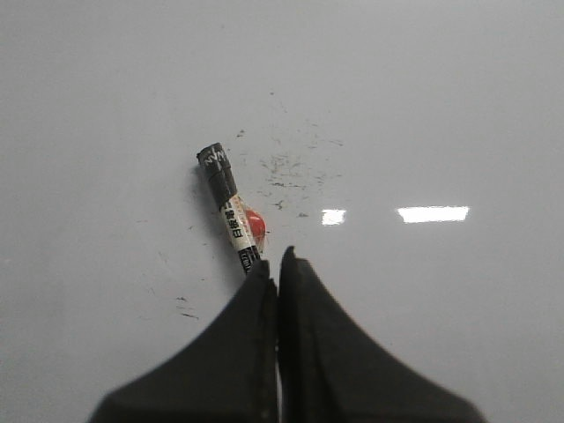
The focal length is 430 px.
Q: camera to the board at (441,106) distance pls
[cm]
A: Roughly 34.3 centimetres from the viewpoint.
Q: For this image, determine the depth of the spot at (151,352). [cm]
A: About 32.4 centimetres from the camera.
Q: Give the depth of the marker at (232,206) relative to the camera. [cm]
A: It's about 31.0 centimetres away.
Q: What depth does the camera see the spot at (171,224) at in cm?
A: Roughly 33.5 centimetres from the viewpoint.
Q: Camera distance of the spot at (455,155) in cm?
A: Maybe 33.9 centimetres.
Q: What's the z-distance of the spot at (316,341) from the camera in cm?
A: Roughly 7.9 centimetres from the viewpoint.
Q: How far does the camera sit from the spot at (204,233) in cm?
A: It's 33.4 centimetres away.
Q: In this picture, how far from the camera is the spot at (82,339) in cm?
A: 32.6 centimetres, roughly.
